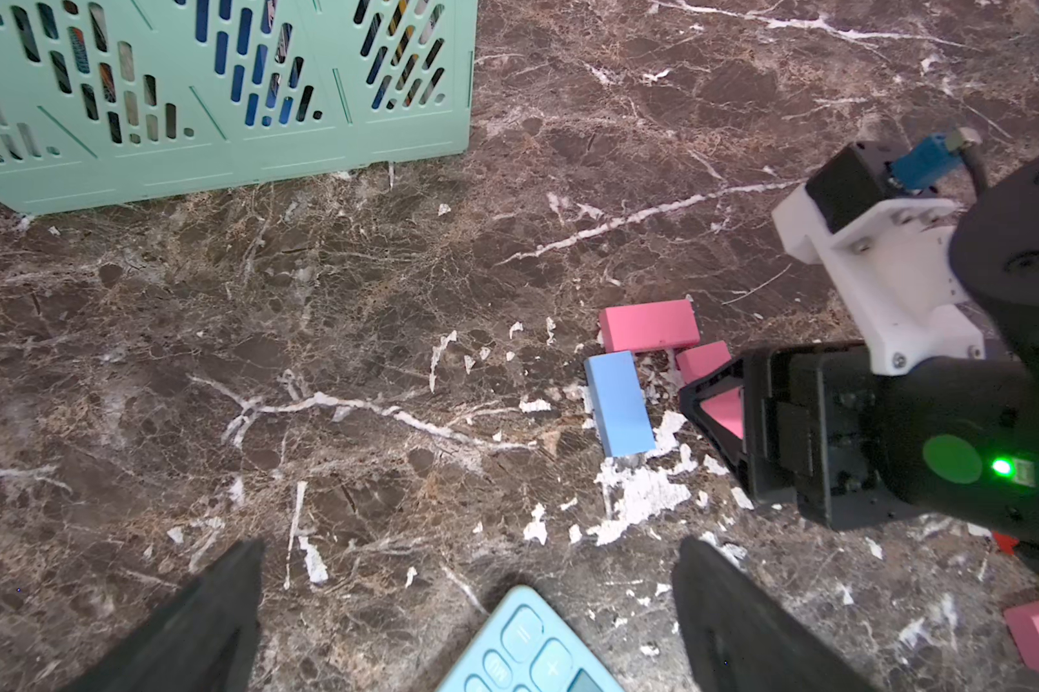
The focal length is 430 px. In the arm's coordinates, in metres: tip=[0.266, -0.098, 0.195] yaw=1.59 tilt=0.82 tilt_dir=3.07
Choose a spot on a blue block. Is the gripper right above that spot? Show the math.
Blue block: at (626, 433)
Spot straight below the gripper: (443, 515)
Offset right in the image ≈ 0.112 m
Offset up in the image ≈ 0.043 m
Image right, in the arm's axes = (cos(yaw), sin(yaw)) = (cos(1.59), sin(1.59)) = (-0.019, 1.000)
Image up, in the arm's axes = (-sin(yaw), cos(yaw)) = (-1.000, -0.019)
Move = offset right × image right + offset up × image up = 0.112 × (-0.019, 1.000) + 0.043 × (-1.000, -0.019) = (-0.045, 0.111) m
New position = tip + move = (0.266, -0.098) + (-0.045, 0.111) = (0.221, 0.013) m
Distance to move = √((-0.045)² + 0.111²) = 0.120 m
Lined up (within 0.02 m)? 0.120 ≥ 0.02, so no
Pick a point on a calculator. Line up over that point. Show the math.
Calculator: at (527, 664)
Spot straight below the gripper: (443, 515)
Offset right in the image ≈ 0.046 m
Offset up in the image ≈ -0.070 m
Image right, in the arm's axes = (cos(yaw), sin(yaw)) = (cos(1.59), sin(1.59)) = (-0.019, 1.000)
Image up, in the arm's axes = (-sin(yaw), cos(yaw)) = (-1.000, -0.019)
Move = offset right × image right + offset up × image up = 0.046 × (-0.019, 1.000) + (-0.070) × (-1.000, -0.019) = (0.069, 0.047) m
New position = tip + move = (0.266, -0.098) + (0.069, 0.047) = (0.335, -0.051) m
Distance to move = √(0.069² + 0.047²) = 0.083 m
Lined up before the move (within 0.02 m)? 0.083 ≥ 0.02, so no
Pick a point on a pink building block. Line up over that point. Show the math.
Pink building block: at (695, 363)
Spot straight below the gripper: (443, 515)
Offset right in the image ≈ 0.164 m
Offset up in the image ≈ 0.085 m
Image right, in the arm's axes = (cos(yaw), sin(yaw)) = (cos(1.59), sin(1.59)) = (-0.019, 1.000)
Image up, in the arm's axes = (-sin(yaw), cos(yaw)) = (-1.000, -0.019)
Move = offset right × image right + offset up × image up = 0.164 × (-0.019, 1.000) + 0.085 × (-1.000, -0.019) = (-0.088, 0.162) m
New position = tip + move = (0.266, -0.098) + (-0.088, 0.162) = (0.178, 0.064) m
Distance to move = √((-0.088)² + 0.162²) = 0.184 m
Lined up before the move (within 0.02 m)? 0.184 ≥ 0.02, so no
